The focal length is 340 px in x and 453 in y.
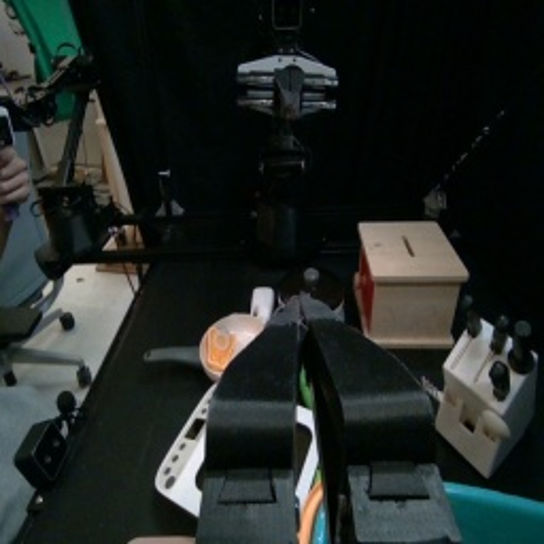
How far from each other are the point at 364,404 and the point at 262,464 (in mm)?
24

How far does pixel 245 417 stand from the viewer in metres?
0.073

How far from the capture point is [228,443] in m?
0.071

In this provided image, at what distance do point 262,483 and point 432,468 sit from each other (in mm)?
36

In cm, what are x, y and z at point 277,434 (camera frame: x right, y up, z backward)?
(0.1, -2.6, -7.1)

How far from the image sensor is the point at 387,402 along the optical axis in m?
0.073

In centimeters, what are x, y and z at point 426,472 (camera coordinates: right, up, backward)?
(3.2, -3.1, -6.9)

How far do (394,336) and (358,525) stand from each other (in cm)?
54.7

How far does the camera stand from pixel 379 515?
0.211ft

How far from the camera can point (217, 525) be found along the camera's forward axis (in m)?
0.065

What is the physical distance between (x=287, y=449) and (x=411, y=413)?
0.027m

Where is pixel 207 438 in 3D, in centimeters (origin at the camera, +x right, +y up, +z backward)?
(-1.4, -2.7, -7.2)

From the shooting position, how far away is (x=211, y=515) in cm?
6.6

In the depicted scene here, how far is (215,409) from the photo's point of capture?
74 mm

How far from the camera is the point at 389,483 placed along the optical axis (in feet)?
0.224

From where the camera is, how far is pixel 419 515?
0.064 metres
